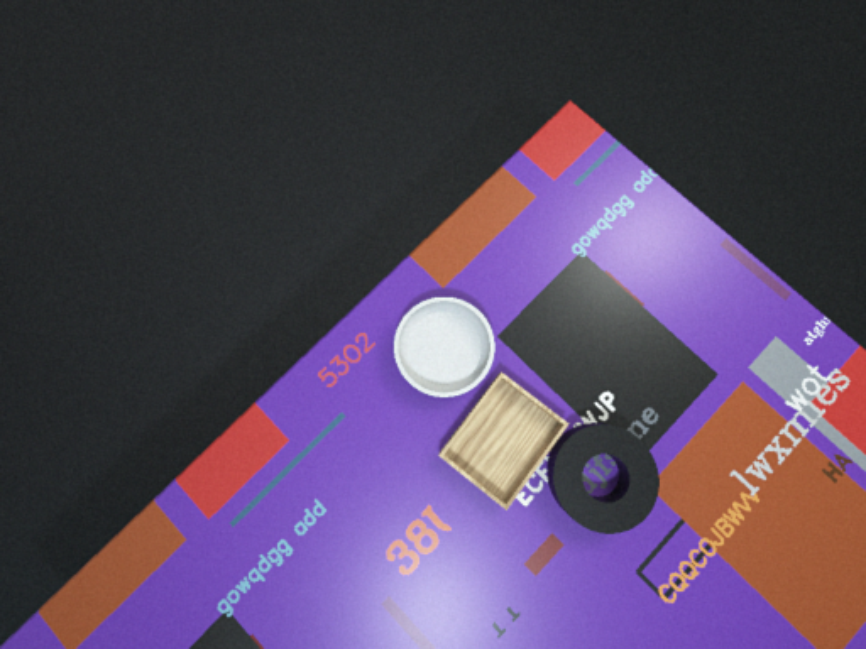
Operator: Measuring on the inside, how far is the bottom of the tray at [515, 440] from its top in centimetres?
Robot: 1.2cm
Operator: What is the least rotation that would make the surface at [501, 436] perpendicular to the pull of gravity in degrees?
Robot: 0 degrees
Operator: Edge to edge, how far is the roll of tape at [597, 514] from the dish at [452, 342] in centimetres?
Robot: 7.0cm
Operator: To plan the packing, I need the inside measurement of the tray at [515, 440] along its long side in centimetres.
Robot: 6.9cm
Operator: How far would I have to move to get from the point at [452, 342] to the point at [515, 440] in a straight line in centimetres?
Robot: 8.5cm
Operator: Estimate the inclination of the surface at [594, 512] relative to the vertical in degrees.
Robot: 90 degrees
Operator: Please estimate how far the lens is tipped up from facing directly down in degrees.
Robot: 9 degrees
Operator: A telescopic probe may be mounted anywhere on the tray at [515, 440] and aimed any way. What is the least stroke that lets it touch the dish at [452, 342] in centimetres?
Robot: 0.8cm
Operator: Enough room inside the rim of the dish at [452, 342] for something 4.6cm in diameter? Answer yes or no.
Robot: yes
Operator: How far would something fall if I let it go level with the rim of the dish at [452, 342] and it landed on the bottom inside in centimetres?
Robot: 1.3cm
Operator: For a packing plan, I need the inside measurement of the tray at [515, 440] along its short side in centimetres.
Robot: 5.4cm
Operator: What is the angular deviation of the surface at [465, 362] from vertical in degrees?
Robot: 89 degrees
